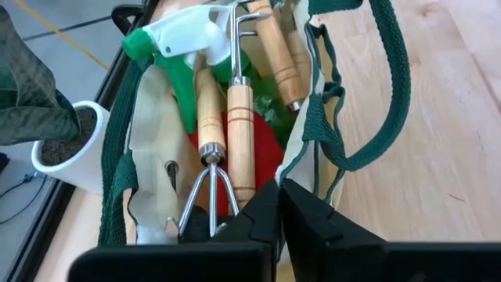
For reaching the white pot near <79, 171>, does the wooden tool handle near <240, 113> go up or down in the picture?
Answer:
Down.
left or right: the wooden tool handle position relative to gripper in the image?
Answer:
Left.
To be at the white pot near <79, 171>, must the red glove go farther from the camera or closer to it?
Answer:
Farther.
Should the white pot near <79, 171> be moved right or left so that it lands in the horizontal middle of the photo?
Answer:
Right.
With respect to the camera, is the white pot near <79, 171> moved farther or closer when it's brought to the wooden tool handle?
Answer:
Closer.
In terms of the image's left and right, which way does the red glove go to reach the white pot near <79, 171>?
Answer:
Left.
